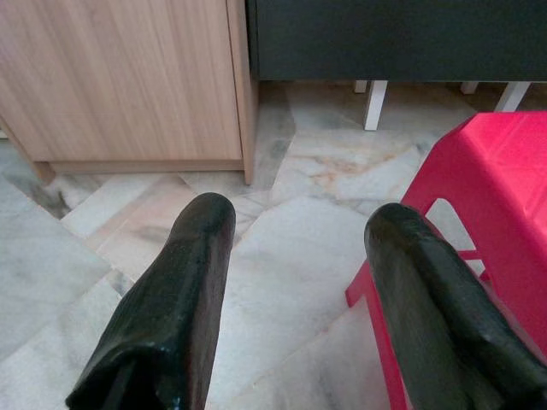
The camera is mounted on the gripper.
Q: How far is the spot at pixel (320, 304) from where the picture was taken in cm?
A: About 70.5 centimetres
Q: How far is the spot at pixel (183, 150) from where the picture was taken in cm?
A: About 85.5 centimetres
Q: How far is the spot at pixel (465, 182) from where the picture was taken in cm?
A: About 34.1 centimetres
